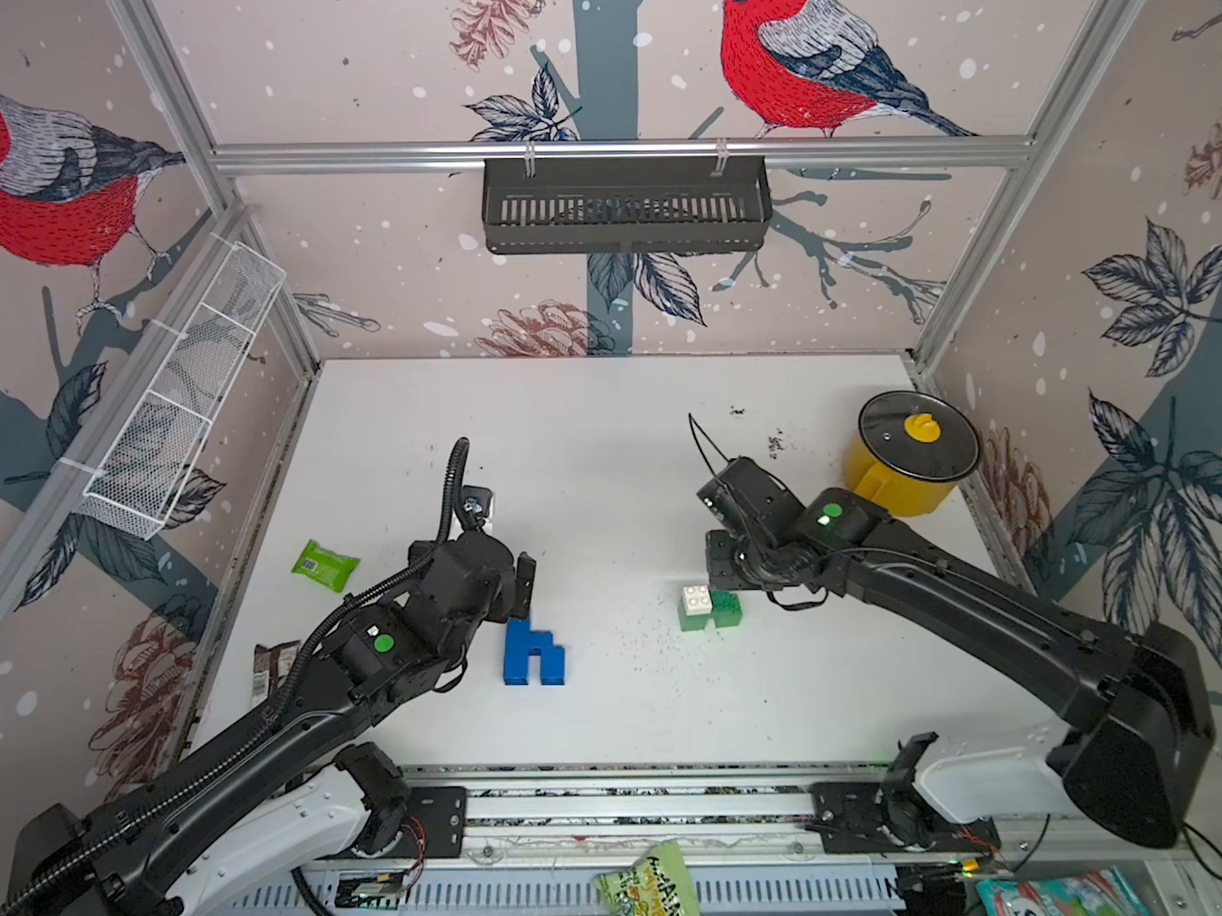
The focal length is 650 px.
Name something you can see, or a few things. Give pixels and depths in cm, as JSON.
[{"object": "white wire mesh basket", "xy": [138, 487], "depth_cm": 73.1}]
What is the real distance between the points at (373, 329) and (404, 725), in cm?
70.9
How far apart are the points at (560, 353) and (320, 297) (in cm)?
45.1
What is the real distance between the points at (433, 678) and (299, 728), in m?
0.112
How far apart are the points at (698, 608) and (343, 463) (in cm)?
62.5
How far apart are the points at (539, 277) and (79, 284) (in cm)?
65.0
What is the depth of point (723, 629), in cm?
89.2
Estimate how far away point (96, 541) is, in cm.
75.7
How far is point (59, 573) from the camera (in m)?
0.702
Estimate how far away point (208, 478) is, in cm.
97.6
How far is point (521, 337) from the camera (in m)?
1.243
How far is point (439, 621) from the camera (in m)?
0.563
